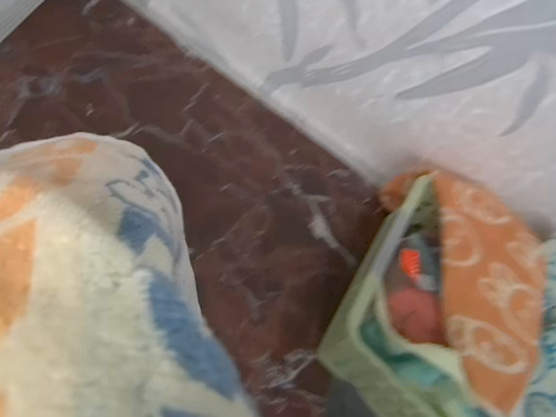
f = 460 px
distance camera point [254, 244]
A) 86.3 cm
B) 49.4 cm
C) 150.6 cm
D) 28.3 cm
B
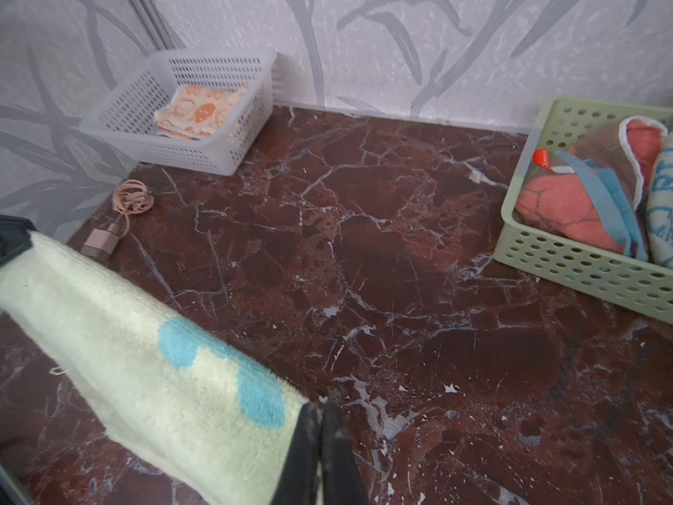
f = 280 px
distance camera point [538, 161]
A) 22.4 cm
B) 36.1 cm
B
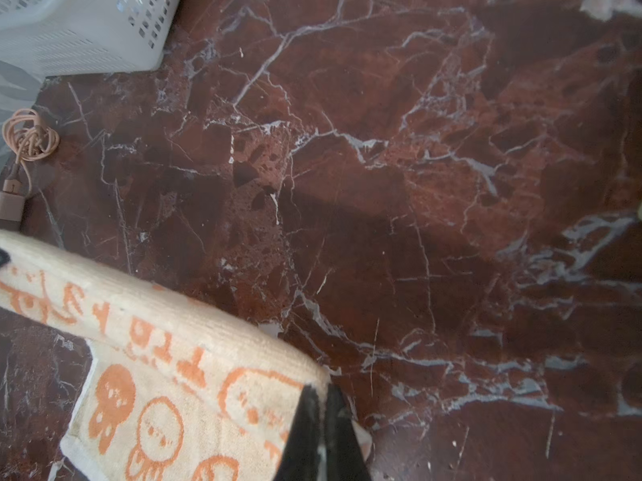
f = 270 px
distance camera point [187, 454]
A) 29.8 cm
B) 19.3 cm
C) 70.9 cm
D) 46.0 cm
B
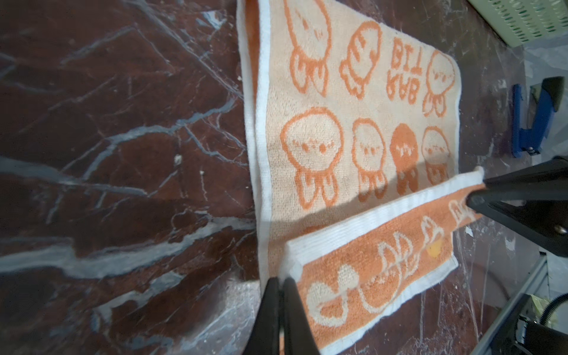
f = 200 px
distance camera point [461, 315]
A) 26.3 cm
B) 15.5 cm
A
